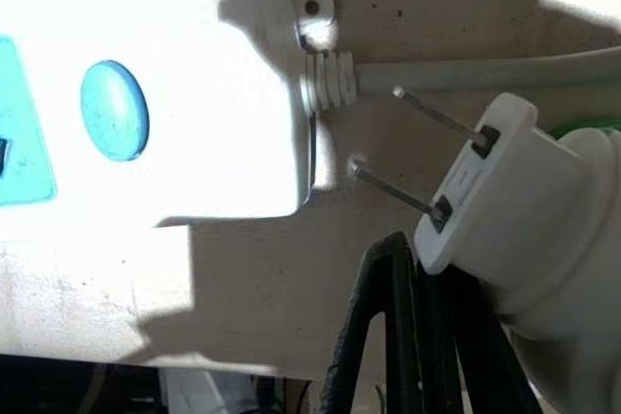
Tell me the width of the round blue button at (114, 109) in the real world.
1.4 cm

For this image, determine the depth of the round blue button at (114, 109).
14.2 cm

